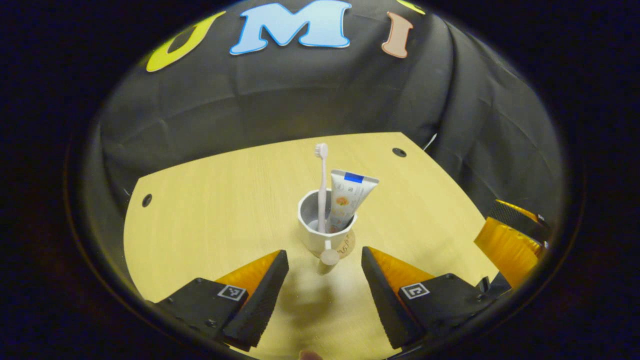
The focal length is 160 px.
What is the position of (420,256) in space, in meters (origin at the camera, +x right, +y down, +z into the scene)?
(0.226, 0.190, 0.275)

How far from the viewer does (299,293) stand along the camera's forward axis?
0.203 metres

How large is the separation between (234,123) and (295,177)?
21.8 centimetres

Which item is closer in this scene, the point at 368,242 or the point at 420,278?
the point at 420,278

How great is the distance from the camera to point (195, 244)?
0.209m

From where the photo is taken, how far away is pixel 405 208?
352mm

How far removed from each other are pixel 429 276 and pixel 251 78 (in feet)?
1.396

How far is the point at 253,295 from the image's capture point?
62mm

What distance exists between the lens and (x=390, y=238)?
0.970 ft

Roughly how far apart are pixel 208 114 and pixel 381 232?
1.662 ft

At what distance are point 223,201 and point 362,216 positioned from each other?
0.288m

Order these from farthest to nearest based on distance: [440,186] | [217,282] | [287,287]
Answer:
[440,186] → [287,287] → [217,282]

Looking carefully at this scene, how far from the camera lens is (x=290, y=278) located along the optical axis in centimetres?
21.7

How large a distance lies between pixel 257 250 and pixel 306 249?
8.6 cm

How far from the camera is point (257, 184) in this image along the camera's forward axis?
319mm

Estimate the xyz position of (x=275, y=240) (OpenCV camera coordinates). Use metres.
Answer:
(-0.079, 0.113, 0.255)

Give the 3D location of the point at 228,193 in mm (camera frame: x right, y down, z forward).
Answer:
(-191, 24, 292)

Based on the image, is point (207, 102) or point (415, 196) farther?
point (415, 196)

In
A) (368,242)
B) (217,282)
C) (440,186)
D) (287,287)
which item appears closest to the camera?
(217,282)

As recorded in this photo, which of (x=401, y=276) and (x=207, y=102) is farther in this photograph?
(x=207, y=102)

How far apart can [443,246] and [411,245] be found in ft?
0.422

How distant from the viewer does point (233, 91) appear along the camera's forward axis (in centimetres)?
25.9

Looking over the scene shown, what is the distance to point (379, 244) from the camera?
0.928ft
